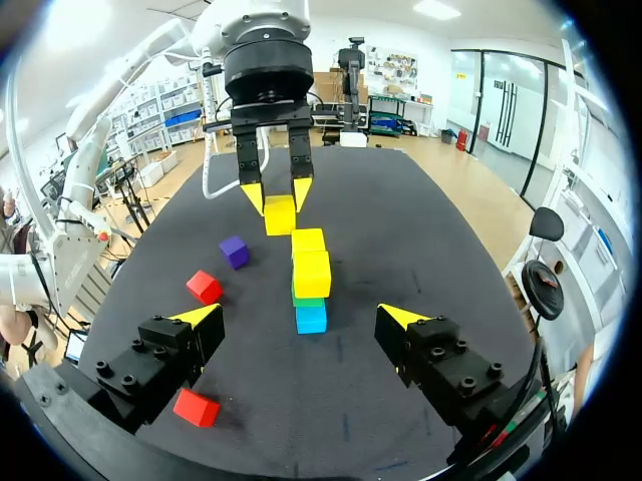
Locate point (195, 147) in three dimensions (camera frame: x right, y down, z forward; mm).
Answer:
(-2149, -1643, 3436)

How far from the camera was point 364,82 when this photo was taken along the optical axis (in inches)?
130.79

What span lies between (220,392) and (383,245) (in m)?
0.30

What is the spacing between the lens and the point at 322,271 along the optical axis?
0.556 ft

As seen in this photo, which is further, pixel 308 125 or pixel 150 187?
pixel 150 187

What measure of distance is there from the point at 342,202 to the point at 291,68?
31.1cm

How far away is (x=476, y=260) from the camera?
0.897 feet

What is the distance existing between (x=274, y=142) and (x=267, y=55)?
11.170 feet

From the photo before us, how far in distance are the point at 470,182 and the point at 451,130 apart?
2.27 m

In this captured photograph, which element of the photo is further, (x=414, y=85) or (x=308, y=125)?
(x=414, y=85)

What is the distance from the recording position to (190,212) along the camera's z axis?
0.40 meters

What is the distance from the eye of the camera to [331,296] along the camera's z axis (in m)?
0.25

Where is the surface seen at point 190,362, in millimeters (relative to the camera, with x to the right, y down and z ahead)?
(-44, 49, 60)

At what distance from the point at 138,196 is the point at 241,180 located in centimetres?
290.1

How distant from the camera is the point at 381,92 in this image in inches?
135.31

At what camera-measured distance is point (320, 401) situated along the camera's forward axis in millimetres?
155

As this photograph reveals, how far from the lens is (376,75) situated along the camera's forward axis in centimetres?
321.0

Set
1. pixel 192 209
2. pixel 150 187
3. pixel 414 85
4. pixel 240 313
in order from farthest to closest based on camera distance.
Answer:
pixel 414 85 > pixel 150 187 > pixel 192 209 > pixel 240 313

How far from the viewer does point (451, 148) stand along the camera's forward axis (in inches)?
127.60

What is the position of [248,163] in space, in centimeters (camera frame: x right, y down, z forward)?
(-5.8, -6.8, 19.6)

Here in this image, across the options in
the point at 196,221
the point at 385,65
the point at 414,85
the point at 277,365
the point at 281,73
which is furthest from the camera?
the point at 414,85

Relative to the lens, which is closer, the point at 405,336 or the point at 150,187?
the point at 405,336

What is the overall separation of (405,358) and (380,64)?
475.0 cm
